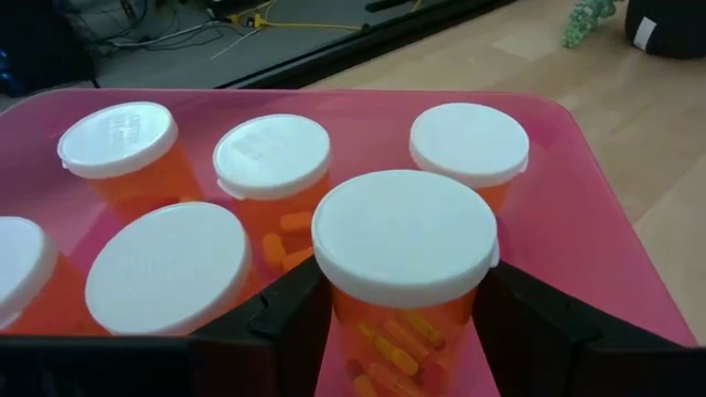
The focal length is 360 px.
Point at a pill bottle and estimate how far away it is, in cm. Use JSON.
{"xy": [469, 141], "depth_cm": 12.4}
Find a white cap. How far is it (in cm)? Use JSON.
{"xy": [405, 232], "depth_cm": 8.3}
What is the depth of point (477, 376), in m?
0.138
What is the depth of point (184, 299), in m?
0.090
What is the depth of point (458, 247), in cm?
7.9
